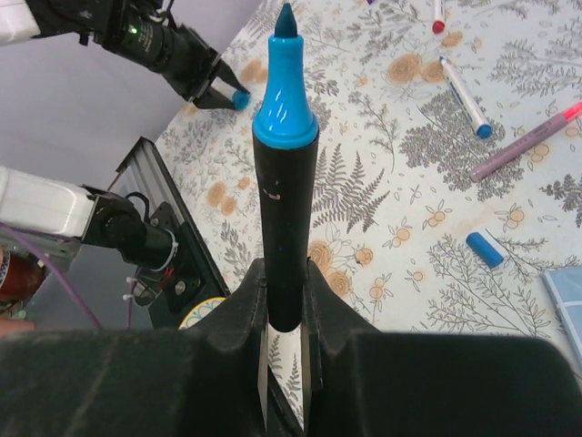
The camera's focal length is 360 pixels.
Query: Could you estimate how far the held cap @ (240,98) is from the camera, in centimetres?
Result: 55.4 cm.
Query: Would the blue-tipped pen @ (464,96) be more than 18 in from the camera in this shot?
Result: No.
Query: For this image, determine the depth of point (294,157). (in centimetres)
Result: 8.4 cm.
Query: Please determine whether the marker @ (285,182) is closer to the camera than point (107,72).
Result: Yes.
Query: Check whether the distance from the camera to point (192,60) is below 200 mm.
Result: No.
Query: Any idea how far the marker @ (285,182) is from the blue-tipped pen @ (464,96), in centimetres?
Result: 32.4 cm.
